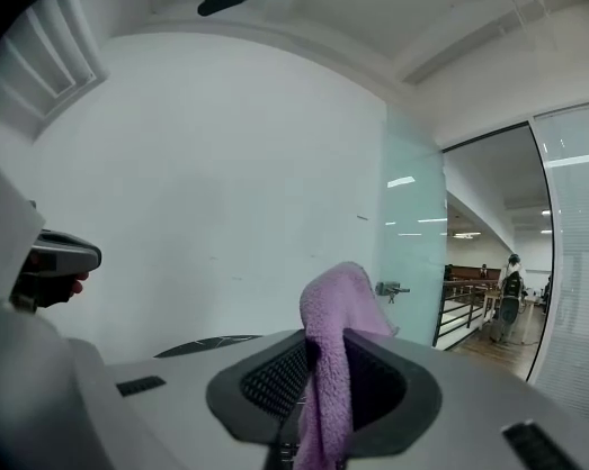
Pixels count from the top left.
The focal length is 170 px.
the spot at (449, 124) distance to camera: 1038 millimeters
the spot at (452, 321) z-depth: 1716 millimeters
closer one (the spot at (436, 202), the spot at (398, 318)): the spot at (398, 318)
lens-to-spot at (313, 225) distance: 889 millimeters
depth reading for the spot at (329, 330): 90 millimeters
